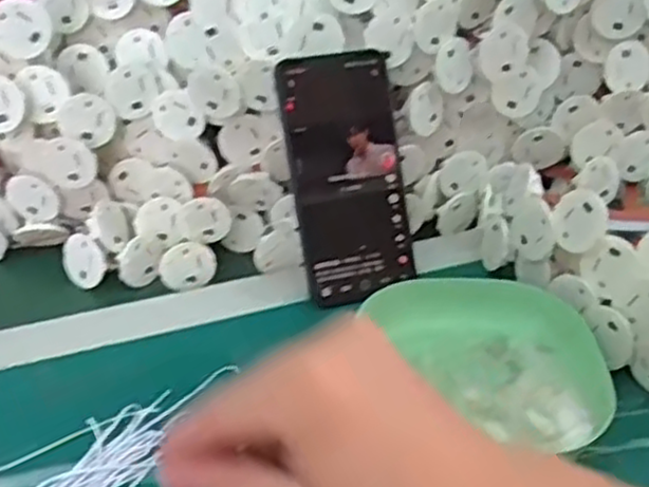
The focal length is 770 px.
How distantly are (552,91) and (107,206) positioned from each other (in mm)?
342

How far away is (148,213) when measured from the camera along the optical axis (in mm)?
558

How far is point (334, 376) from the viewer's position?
0.800ft

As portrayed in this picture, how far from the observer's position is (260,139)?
56.0 cm

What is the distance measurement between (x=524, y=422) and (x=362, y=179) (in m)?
0.192

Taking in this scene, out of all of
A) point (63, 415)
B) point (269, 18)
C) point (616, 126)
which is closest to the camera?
point (63, 415)

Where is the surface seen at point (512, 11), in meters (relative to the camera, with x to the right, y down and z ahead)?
(0.129, -0.160, 0.536)

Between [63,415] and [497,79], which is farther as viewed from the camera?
[497,79]

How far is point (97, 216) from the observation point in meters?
0.538

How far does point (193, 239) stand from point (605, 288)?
0.922 feet

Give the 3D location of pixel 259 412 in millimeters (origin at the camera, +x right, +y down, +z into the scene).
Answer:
(-21, 55, 252)

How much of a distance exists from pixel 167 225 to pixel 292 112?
5.19 inches

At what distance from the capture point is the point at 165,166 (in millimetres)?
565

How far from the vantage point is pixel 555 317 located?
1.588 ft

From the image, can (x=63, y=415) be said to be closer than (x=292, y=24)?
Yes

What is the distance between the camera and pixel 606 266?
476mm

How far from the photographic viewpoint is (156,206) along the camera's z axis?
0.558 metres

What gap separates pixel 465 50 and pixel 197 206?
0.219 meters

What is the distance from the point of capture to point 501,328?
0.485 m

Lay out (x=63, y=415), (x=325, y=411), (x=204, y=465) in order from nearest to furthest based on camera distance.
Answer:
1. (x=325, y=411)
2. (x=204, y=465)
3. (x=63, y=415)

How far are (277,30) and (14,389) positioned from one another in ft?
0.916

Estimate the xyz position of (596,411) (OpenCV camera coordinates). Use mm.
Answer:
(153, 94, 434)

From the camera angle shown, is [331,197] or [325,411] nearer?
[325,411]
